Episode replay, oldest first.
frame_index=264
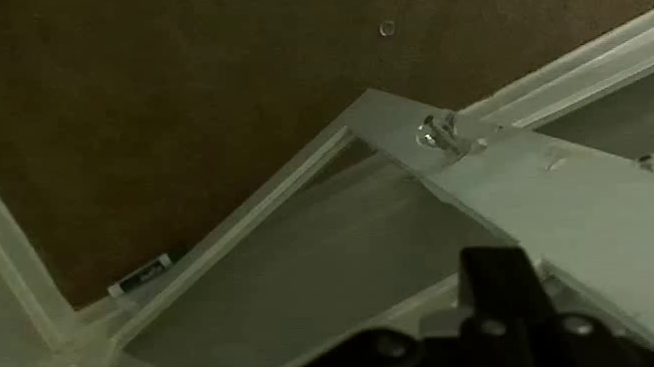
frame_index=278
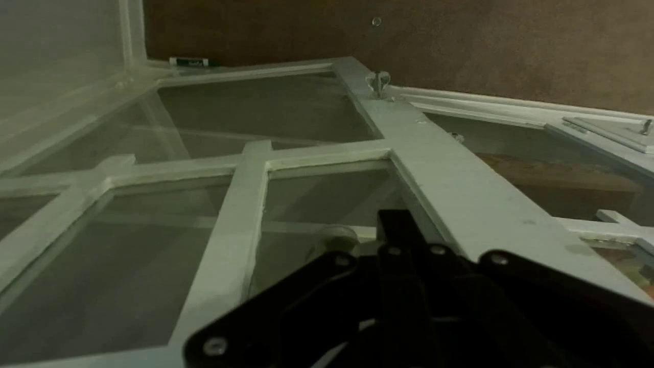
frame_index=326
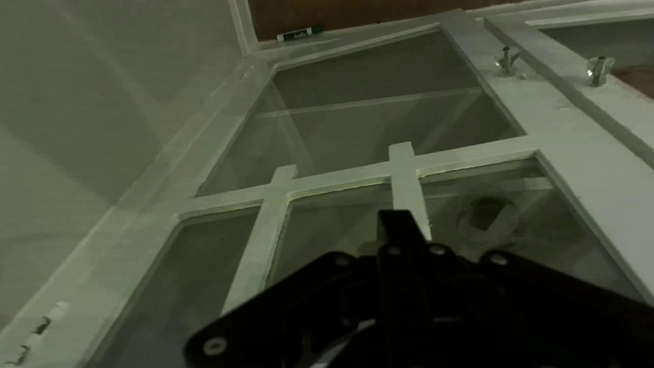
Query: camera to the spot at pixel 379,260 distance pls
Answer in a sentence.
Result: Seen from the camera, the spot at pixel 379,260 lies at a depth of 0.123 metres.
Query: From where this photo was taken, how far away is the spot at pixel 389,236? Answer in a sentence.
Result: Measured from the camera, the spot at pixel 389,236 is 0.141 metres away.
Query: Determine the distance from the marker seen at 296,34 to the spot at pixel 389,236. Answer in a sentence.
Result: The marker seen at 296,34 and the spot at pixel 389,236 sit about 0.946 metres from each other.
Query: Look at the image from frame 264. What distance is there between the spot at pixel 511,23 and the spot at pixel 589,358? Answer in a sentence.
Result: The spot at pixel 589,358 lies at a distance from the spot at pixel 511,23 of about 0.971 metres.
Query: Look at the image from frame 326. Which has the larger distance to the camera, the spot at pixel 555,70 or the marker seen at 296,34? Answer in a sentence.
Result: Of the spot at pixel 555,70 and the marker seen at 296,34, the one with the larger depth is the marker seen at 296,34.
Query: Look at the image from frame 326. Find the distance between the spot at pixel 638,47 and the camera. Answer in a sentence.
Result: The distance from the camera to the spot at pixel 638,47 is 0.788 metres.
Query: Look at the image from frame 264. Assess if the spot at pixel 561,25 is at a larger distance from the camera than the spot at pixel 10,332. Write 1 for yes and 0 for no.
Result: 1
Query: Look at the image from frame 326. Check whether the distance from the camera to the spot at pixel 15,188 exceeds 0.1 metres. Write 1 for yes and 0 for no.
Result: 1
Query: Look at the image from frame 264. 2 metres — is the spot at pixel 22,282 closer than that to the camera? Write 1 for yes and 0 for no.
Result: 1
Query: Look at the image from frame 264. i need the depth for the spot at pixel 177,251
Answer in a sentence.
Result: The spot at pixel 177,251 has a depth from the camera of 1.027 metres.
